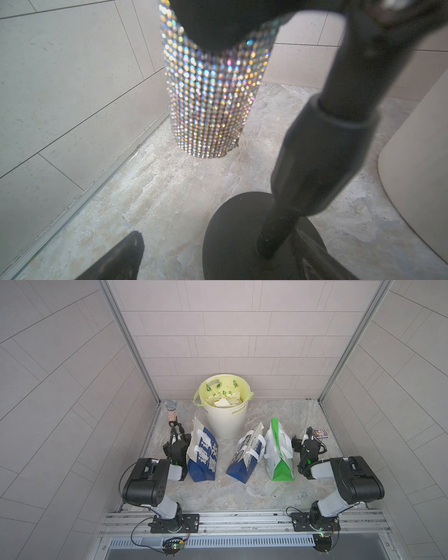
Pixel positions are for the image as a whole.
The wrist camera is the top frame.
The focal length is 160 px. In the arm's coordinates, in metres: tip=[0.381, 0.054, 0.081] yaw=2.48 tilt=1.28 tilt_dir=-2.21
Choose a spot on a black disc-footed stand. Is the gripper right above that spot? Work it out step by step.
Black disc-footed stand: pixel (242, 230)
Going straight down, the gripper lands at: (221, 261)
Error right in the picture ~ 0.021 m
Error up in the picture ~ 0.022 m
Picture right, in the arm's axes = (cos(yaw), sin(yaw)) = (cos(2.48), sin(2.48)) = (-0.789, 0.614)
Picture up, in the arm's axes = (-sin(yaw), cos(yaw)) = (-0.614, -0.789)
Move = error right * picture right + error up * picture up = 0.021 * (-0.789, 0.614) + 0.022 * (-0.614, -0.789) = (-0.030, -0.004) m
Goal = tip + move = (0.381, 0.054) + (-0.030, -0.004) = (0.351, 0.050) m
Length of the move = sqrt((-0.030)**2 + (-0.004)**2) = 0.030 m
Lined up (within 0.02 m)? 0.030 >= 0.02, so no
